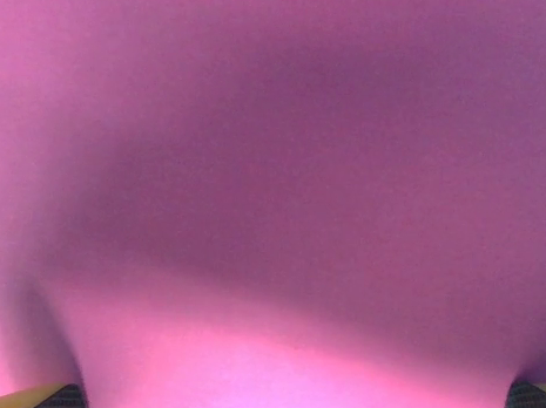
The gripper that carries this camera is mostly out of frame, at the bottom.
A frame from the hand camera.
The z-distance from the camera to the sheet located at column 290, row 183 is 8 cm.
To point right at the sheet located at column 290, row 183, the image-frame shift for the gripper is up.
